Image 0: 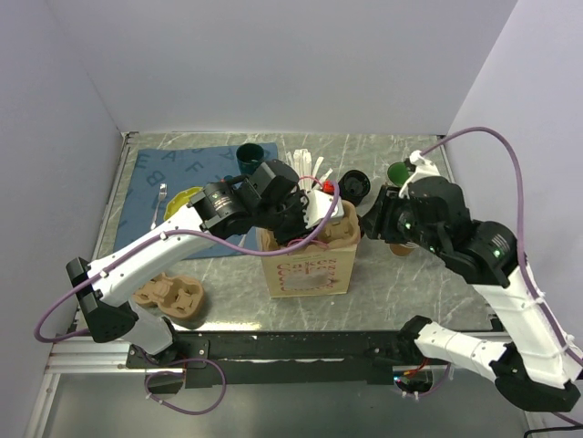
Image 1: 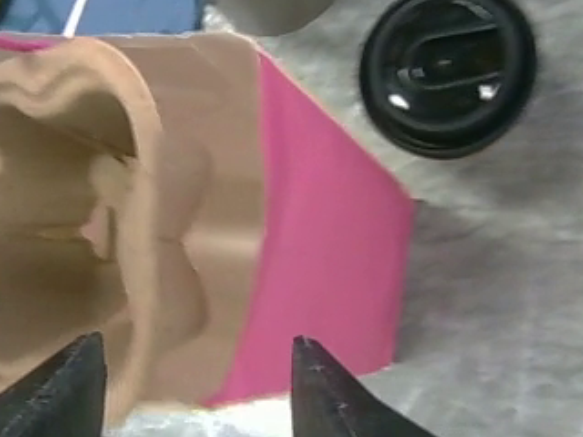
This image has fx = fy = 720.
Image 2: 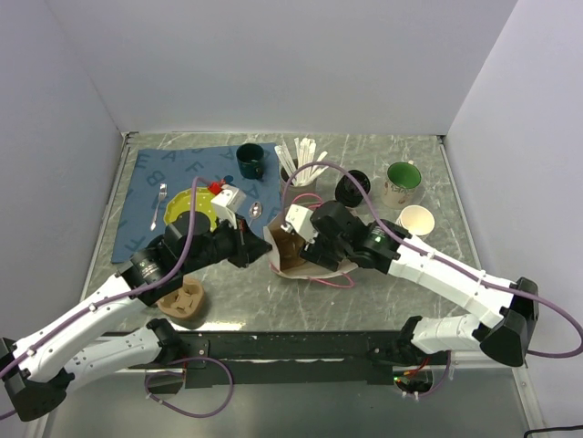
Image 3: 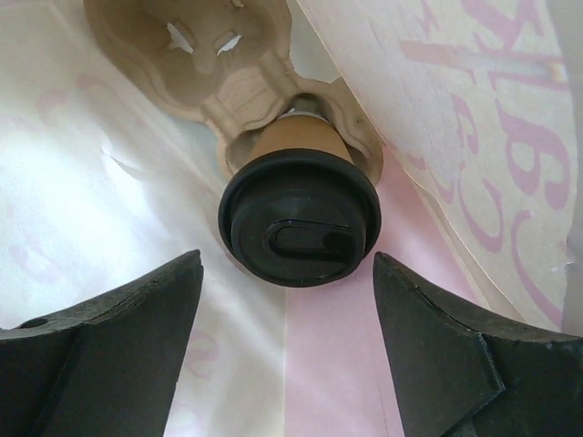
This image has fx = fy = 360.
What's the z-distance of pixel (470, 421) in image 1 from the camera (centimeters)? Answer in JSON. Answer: {"estimate_cm": 44.2}
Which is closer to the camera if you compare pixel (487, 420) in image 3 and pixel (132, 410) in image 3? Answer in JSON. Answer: {"estimate": "pixel (487, 420) in image 3"}
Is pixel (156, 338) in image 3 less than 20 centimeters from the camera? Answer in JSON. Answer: {"estimate": true}
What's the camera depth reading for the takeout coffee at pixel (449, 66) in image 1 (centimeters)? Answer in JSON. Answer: {"estimate_cm": 36.3}
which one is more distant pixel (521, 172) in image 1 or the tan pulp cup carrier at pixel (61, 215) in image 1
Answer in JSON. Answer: {"estimate": "pixel (521, 172) in image 1"}
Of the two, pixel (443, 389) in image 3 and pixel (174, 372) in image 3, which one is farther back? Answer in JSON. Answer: {"estimate": "pixel (174, 372) in image 3"}
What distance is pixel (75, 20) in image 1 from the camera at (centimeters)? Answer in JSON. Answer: {"estimate_cm": 54.6}
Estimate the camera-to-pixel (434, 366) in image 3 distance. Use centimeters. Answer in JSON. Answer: {"estimate_cm": 8.3}
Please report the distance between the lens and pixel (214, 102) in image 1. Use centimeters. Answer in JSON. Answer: {"estimate_cm": 20.3}
